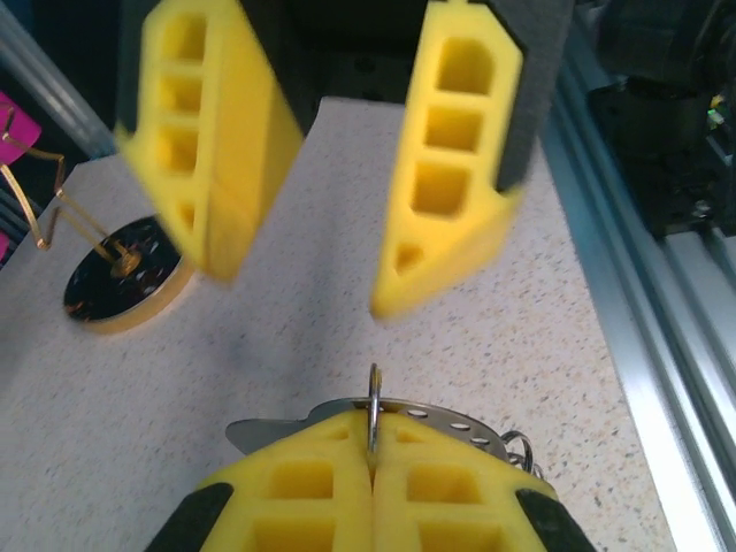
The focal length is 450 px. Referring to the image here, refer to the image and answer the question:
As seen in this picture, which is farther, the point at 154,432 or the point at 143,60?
the point at 154,432

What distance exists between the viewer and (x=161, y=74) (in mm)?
96

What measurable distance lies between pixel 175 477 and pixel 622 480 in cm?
30.3

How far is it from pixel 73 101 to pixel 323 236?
0.562 m

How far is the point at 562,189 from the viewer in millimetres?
400

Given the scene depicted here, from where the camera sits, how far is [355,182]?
1.619ft

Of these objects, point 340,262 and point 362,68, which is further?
point 340,262

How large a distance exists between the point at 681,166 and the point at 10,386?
65.8 cm

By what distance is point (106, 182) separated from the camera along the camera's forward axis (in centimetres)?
67.6

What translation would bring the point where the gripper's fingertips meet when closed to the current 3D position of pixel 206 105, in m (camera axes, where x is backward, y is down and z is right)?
(-0.002, -0.071, -0.036)

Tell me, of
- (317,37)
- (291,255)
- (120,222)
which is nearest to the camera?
(317,37)

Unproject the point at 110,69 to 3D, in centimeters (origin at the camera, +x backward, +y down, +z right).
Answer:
(-69.6, -32.4, -40.4)

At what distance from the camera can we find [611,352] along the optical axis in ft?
0.990

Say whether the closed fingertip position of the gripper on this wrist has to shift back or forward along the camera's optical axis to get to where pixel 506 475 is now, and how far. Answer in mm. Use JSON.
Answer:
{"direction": "back", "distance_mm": 26}

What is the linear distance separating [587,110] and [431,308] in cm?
27.5

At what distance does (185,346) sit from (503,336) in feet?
0.928

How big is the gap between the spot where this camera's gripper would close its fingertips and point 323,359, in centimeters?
27.2

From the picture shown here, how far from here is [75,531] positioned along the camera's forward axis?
1.081 ft

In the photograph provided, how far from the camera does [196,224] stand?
97 millimetres

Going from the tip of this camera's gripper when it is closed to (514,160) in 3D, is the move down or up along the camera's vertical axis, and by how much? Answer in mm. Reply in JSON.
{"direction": "up", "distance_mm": 56}

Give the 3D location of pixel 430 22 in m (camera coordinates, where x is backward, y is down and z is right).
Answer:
(-0.083, -0.047, 0.012)

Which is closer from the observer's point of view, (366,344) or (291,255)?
(366,344)

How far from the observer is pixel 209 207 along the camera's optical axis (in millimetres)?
97

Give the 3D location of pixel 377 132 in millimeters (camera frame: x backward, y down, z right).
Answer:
(-540, -172, 12)

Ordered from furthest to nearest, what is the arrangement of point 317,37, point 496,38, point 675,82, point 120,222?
point 120,222
point 675,82
point 317,37
point 496,38

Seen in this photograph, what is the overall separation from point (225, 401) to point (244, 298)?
0.106 meters

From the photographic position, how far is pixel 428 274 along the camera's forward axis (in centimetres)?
8.9
